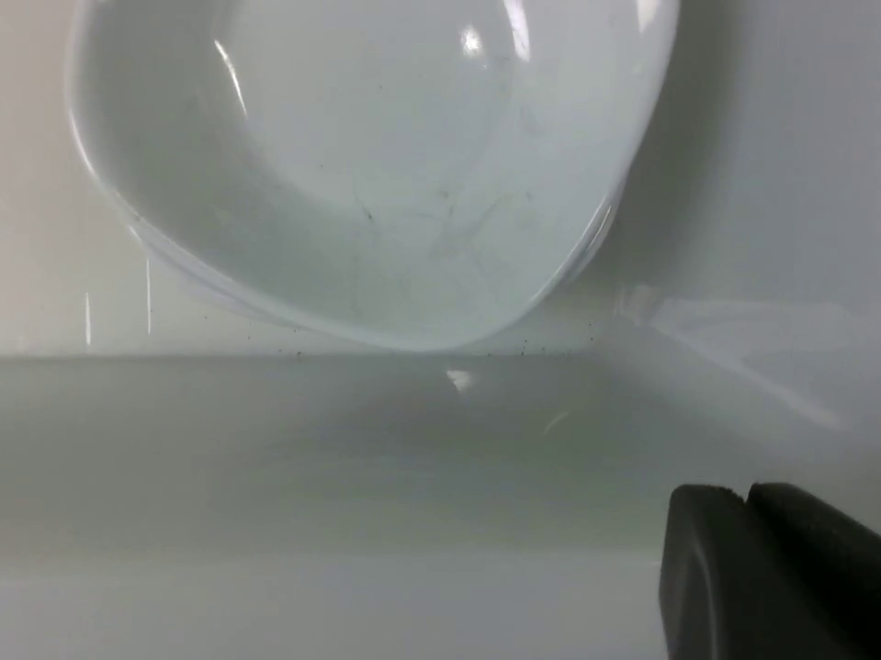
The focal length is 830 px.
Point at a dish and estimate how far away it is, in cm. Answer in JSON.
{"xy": [393, 184], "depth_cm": 20.3}
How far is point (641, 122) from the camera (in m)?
0.182
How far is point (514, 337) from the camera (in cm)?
29.0
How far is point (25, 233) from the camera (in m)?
0.267
